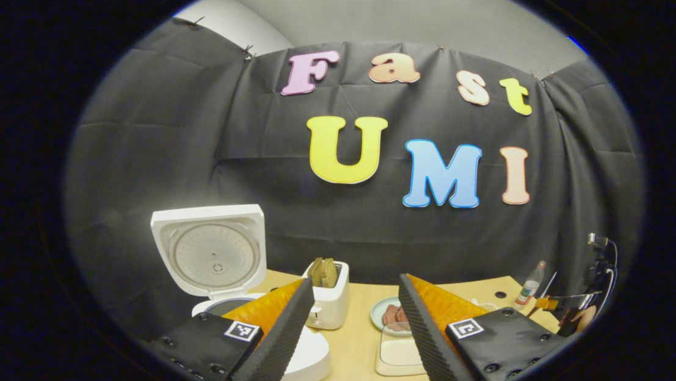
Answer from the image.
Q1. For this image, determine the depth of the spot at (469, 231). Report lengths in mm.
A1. approximately 719 mm

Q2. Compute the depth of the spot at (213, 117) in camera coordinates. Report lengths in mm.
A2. approximately 857 mm

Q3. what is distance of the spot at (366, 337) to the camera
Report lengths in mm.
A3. approximately 426 mm

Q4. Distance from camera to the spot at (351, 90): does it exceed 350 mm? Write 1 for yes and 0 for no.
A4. 1

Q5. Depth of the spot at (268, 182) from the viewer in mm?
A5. approximately 909 mm

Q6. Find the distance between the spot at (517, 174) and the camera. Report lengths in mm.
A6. approximately 639 mm

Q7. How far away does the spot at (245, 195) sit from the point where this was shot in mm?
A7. approximately 934 mm

